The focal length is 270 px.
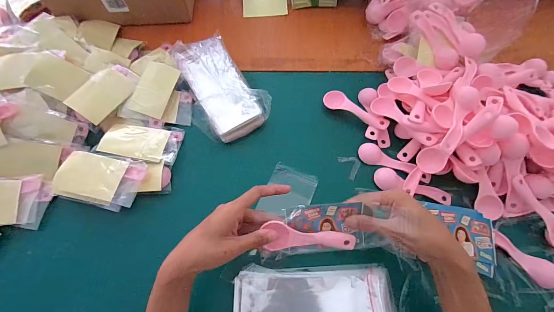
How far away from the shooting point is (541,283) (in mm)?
347

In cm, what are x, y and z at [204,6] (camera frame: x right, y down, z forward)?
(-15.3, -31.6, 56.6)

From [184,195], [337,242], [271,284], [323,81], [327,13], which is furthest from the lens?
[327,13]

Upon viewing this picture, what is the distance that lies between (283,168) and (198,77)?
0.21 m

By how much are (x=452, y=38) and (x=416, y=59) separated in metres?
0.06

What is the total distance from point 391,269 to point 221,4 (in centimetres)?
58.4

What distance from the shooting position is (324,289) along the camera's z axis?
0.36 metres

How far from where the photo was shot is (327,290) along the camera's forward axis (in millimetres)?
354

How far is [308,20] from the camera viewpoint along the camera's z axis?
546 mm

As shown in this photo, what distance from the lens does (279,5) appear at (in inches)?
21.96

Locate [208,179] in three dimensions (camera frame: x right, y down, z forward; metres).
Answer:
(-0.108, 0.036, 0.422)

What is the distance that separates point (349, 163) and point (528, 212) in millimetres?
251

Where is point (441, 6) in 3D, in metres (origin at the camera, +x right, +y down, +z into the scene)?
(0.277, -0.252, 0.451)

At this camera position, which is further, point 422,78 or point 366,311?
point 422,78

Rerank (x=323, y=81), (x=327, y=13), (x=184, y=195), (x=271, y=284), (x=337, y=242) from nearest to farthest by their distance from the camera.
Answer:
(x=337, y=242) → (x=271, y=284) → (x=184, y=195) → (x=323, y=81) → (x=327, y=13)

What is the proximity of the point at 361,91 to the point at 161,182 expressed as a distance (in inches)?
14.23

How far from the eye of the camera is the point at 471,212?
0.37 meters

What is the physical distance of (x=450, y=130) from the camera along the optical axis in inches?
14.07

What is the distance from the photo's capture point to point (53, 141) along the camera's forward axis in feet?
1.33

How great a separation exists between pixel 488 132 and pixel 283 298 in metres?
0.35

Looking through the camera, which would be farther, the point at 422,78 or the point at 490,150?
the point at 422,78

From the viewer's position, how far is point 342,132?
0.45 m

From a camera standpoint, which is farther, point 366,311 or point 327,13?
point 327,13
